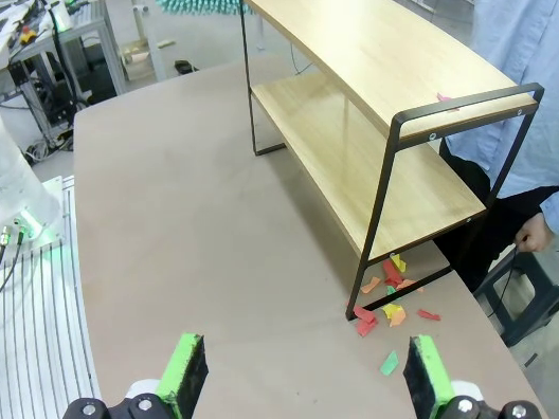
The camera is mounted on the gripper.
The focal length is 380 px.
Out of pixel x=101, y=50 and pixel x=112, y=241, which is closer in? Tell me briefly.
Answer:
pixel x=112, y=241
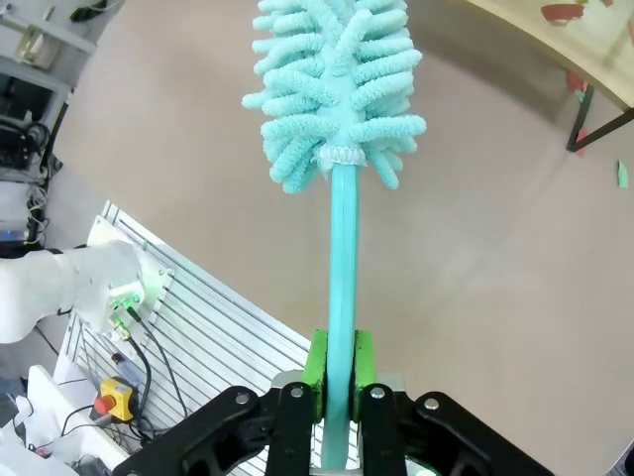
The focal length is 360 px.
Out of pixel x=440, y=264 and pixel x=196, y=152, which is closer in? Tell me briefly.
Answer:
pixel x=440, y=264
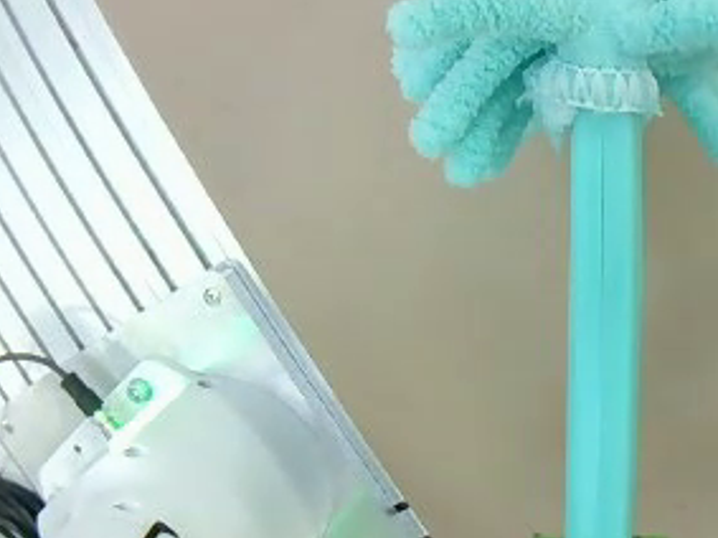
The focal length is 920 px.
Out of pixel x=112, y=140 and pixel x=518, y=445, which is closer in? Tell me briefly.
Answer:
pixel x=518, y=445
